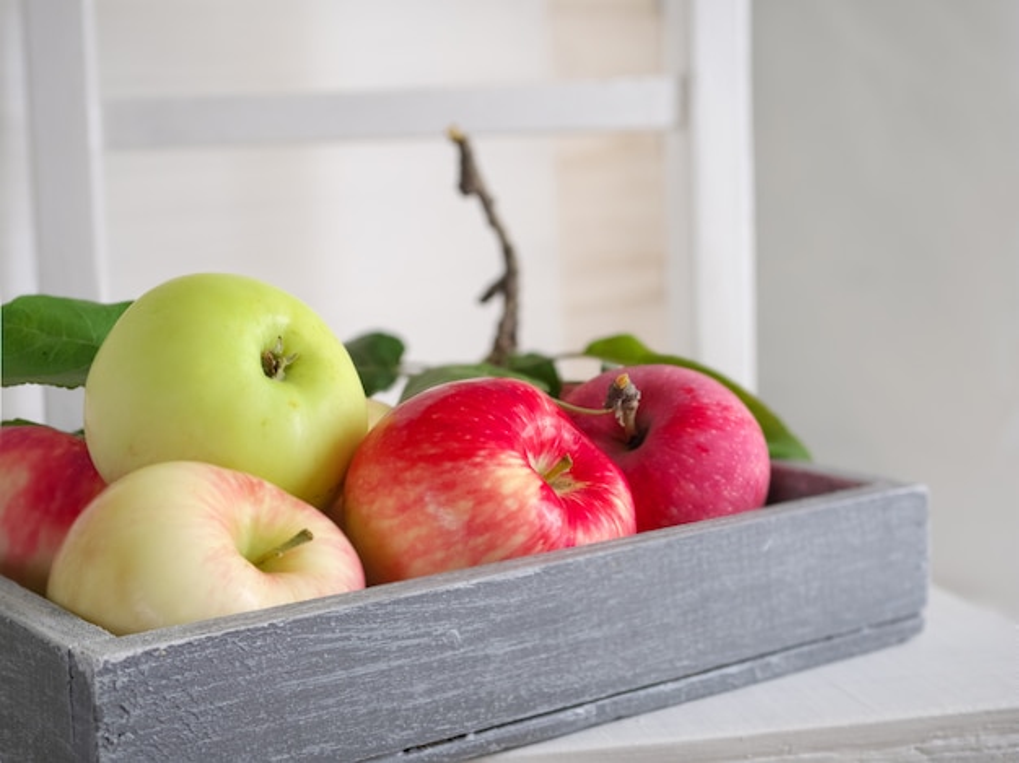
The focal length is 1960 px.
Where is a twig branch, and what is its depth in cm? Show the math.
Position in the image: (508, 254)
Opposite edges: (458, 129), (508, 361)
Apparent size = sqrt((508 - 458)^2 + (361 - 129)^2) = 237 px
True size ≈ 7.9 cm
Depth = focal length * true size / apparent size = 1960 * 7.9 / 237 = 65.3 cm
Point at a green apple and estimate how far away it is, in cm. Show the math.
Position in the image: (196, 550)
Opposite edges: (52, 563), (349, 544)
Apparent size = sqrt((349 - 52)^2 + (563 - 544)^2) = 298 px
True size ≈ 6.6 cm
Depth = focal length * true size / apparent size = 1960 * 6.6 / 298 = 43.4 cm
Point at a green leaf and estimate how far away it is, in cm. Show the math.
Position in the image: (757, 407)
Opposite edges: (601, 339), (809, 453)
Apparent size = sqrt((809 - 601)^2 + (453 - 339)^2) = 237 px
True size ≈ 7.3 cm
Depth = focal length * true size / apparent size = 1960 * 7.3 / 237 = 60.4 cm
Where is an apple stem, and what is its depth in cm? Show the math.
Position in the image: (624, 404)
Opposite edges: (619, 374), (629, 440)
Apparent size = sqrt((629 - 619)^2 + (440 - 374)^2) = 67 px
True size ≈ 1.7 cm
Depth = focal length * true size / apparent size = 1960 * 1.7 / 67 = 49.7 cm
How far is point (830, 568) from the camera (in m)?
0.52
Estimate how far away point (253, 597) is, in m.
0.43
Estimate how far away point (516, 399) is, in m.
0.48
